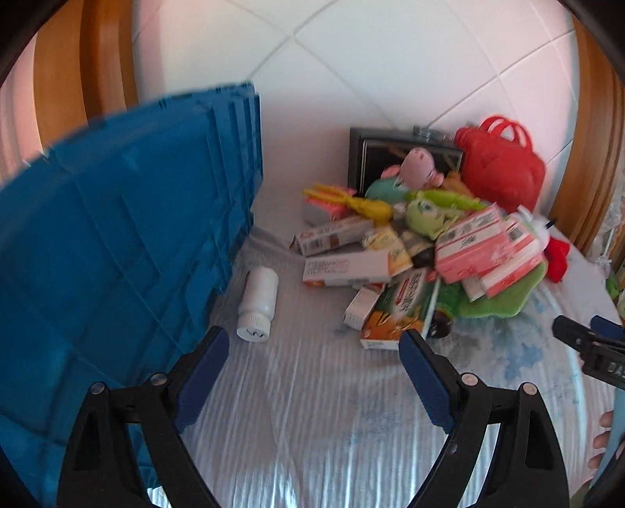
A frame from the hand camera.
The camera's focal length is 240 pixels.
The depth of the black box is 47.5 centimetres.
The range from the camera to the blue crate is 10.9 centimetres.
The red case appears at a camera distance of 41.8 centimetres.
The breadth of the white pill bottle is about 4.6 centimetres.
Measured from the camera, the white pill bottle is 30.2 centimetres away.
